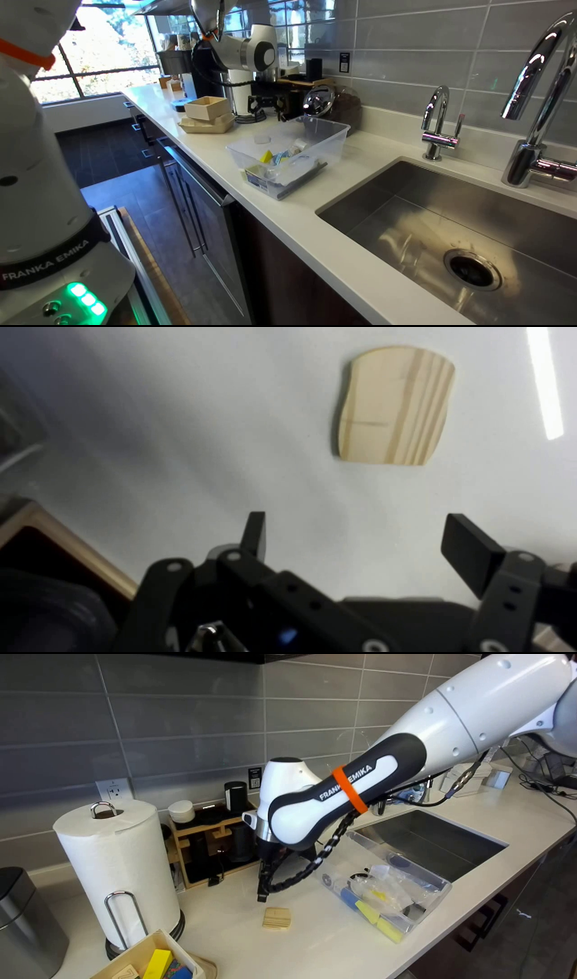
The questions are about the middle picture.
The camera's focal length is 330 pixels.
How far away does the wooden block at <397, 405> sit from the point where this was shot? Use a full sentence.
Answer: The depth of the wooden block at <397, 405> is 20.2 centimetres.
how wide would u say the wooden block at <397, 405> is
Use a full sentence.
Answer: A grasp on the wooden block at <397, 405> requires a jaw opening of about 6.8 centimetres.
